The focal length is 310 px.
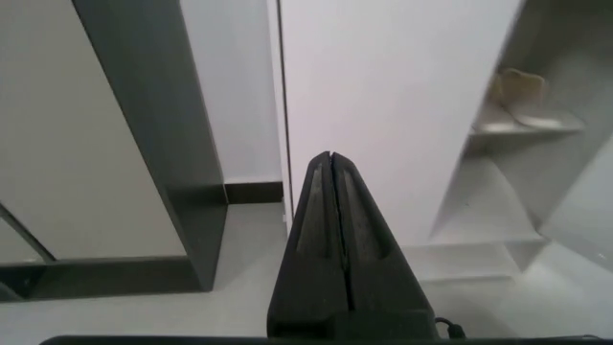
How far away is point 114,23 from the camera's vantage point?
345mm

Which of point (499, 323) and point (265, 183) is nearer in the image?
point (499, 323)

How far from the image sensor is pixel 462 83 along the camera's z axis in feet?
1.197

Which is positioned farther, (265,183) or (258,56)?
(265,183)

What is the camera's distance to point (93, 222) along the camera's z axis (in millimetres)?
498

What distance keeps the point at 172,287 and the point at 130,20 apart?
494mm

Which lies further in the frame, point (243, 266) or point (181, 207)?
point (243, 266)

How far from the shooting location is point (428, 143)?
41.9 cm

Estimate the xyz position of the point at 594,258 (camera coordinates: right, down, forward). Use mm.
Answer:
(478, 133, 523)

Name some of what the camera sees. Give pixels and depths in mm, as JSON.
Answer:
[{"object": "white slippers", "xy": [522, 96], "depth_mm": 524}]

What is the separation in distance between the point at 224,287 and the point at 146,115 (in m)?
0.412

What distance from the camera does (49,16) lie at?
30.1cm

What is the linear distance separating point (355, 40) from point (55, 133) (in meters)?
0.370

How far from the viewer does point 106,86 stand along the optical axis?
1.140ft

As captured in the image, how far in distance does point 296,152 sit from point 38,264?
0.512 meters

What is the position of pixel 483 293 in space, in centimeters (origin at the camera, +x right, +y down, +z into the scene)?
(36.8, 23.9, 65.2)

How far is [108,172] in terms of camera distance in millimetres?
429

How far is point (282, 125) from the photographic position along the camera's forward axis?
0.393 meters
